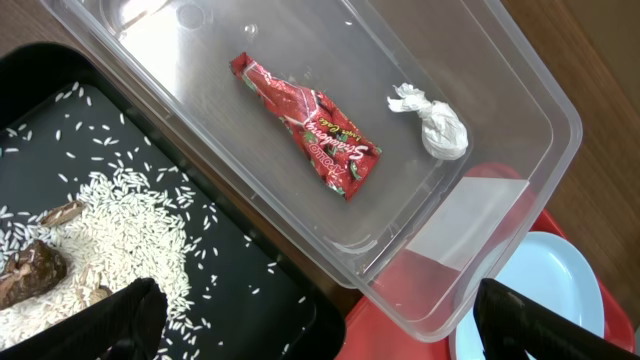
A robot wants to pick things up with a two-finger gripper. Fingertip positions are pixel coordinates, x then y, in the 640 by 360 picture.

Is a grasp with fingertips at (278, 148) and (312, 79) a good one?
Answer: Yes

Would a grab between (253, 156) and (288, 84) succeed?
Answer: No

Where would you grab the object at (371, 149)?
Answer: [[279, 149], [329, 89]]

